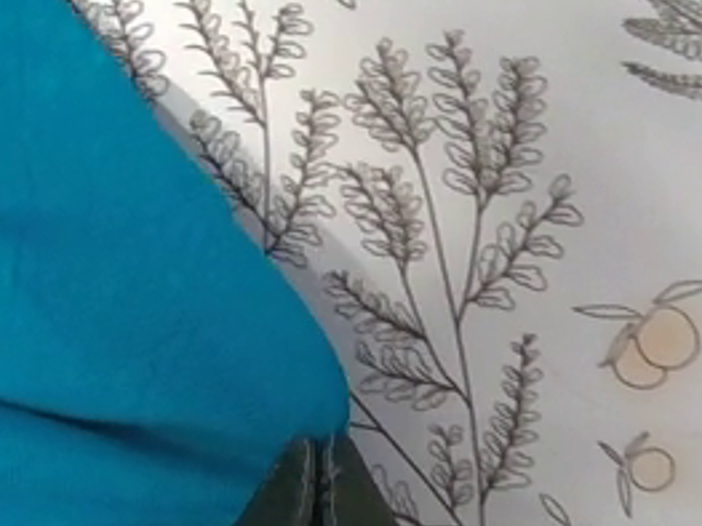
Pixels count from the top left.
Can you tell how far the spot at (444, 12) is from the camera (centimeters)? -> 15 centimeters.
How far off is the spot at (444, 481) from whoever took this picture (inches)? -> 6 inches.
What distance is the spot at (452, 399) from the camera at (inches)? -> 6 inches.
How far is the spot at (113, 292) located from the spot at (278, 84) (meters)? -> 0.04 meters.
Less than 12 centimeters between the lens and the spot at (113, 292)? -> No.
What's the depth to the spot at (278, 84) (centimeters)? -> 16 centimeters.
